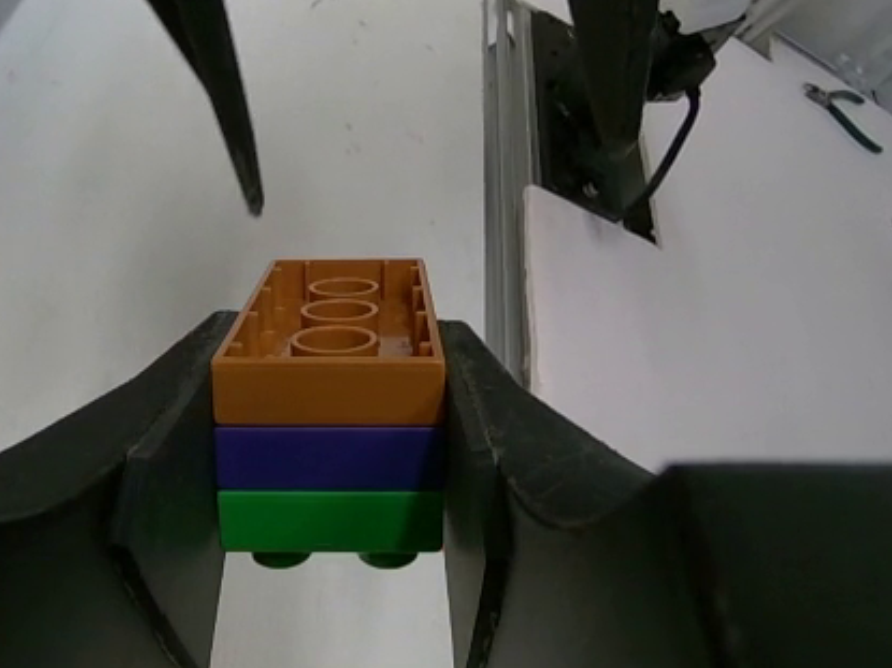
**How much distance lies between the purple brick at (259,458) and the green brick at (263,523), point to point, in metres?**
approx. 0.010 metres

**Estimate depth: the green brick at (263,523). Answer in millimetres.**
approx. 119 millimetres

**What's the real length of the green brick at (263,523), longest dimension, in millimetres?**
approx. 31 millimetres

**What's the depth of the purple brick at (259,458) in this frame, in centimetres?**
approx. 11.7 centimetres

